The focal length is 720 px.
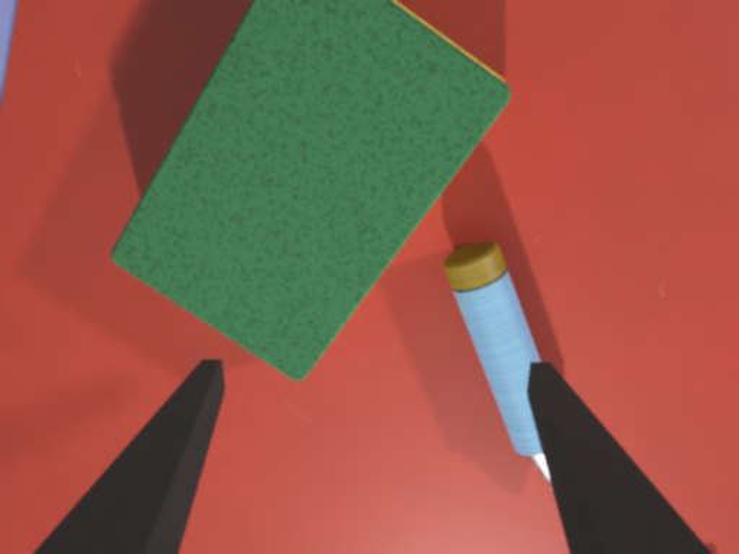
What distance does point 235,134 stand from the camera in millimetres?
199

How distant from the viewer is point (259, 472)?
27.0cm

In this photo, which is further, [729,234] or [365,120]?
[729,234]

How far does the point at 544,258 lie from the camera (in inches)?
9.06

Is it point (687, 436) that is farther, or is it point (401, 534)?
point (401, 534)

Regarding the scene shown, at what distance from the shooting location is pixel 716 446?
0.245 metres

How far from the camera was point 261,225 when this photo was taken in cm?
20.7

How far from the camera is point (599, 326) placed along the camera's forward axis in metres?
0.235

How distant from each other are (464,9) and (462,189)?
0.174ft

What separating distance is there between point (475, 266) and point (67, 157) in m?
0.138

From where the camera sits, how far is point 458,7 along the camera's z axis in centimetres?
20.9

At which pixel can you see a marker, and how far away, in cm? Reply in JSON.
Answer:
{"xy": [498, 338], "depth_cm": 22.1}

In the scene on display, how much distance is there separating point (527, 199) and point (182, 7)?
4.73 inches

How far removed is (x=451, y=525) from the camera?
10.54 inches

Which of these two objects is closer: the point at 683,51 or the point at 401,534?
the point at 683,51

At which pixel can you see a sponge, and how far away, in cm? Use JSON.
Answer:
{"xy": [306, 170], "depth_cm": 20.0}

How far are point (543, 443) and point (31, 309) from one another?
0.194m

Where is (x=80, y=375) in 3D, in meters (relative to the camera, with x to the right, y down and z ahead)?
(-0.106, 0.036, 0.265)

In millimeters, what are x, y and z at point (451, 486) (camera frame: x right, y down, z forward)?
(30, 76, 262)
